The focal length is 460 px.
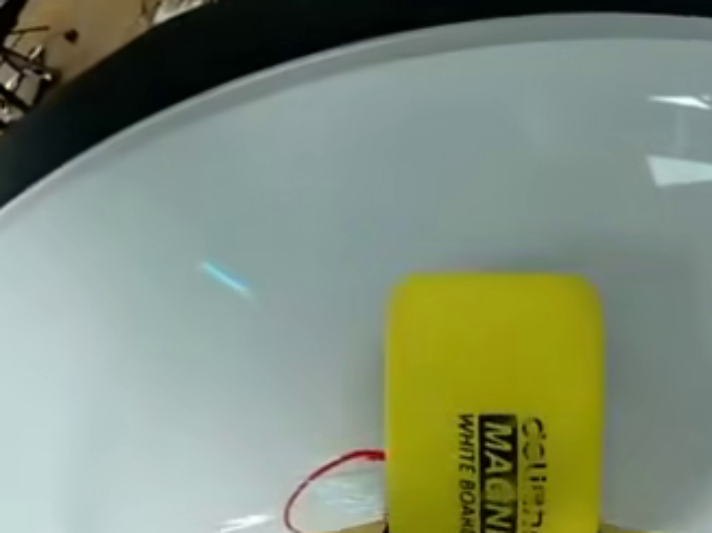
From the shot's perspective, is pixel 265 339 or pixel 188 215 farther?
pixel 188 215

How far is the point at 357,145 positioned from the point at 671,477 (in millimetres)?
143

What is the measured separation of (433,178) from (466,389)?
7.6 centimetres

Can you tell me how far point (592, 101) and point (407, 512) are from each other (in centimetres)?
13.9

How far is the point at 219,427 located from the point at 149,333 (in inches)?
1.77

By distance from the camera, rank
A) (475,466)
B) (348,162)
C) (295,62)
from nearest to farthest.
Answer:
(475,466), (348,162), (295,62)

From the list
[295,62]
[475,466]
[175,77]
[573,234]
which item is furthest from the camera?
[175,77]

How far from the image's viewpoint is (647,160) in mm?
125

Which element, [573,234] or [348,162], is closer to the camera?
[573,234]

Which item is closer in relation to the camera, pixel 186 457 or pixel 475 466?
pixel 475 466

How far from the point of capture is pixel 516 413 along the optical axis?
82mm

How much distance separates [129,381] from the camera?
15.3 cm

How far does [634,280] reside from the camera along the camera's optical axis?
116mm

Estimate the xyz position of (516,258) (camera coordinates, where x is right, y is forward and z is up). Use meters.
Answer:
(0.046, 0.127, 0.003)

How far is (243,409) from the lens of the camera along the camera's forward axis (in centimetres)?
13.7

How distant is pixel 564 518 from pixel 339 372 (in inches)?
2.97

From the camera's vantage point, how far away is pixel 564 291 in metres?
0.09

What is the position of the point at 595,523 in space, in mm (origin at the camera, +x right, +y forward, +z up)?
(45, 72, -51)

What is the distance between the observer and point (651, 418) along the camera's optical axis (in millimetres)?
103

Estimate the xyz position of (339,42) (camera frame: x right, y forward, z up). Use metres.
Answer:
(-0.012, 0.172, 0.090)

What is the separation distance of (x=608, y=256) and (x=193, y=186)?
0.482 ft

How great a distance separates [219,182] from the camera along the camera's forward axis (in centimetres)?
16.5

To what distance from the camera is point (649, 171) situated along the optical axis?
0.406 ft
